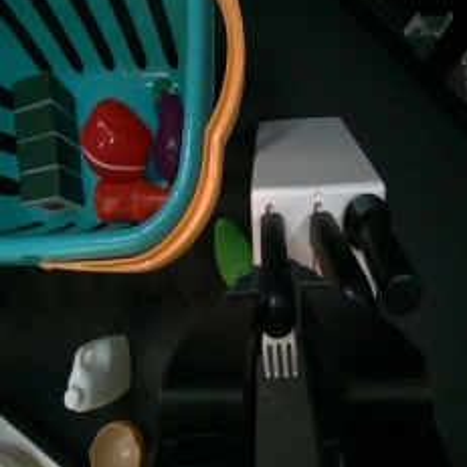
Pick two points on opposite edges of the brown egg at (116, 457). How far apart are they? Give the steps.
True size ≈ 4.4 cm
Edge pixels: (89, 457), (142, 457)
Size in the image = 142 - 89 = 53 px
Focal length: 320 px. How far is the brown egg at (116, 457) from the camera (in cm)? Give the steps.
Depth = focal length · true size / size in the image = 320 · 4.4 / 53 = 26.6 cm
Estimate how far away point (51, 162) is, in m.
0.27
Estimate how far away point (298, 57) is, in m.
0.30
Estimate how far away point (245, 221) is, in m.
0.29
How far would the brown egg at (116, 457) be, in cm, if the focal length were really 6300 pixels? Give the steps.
Depth = focal length · true size / size in the image = 6300 · 4.4 / 53 = 523.0 cm
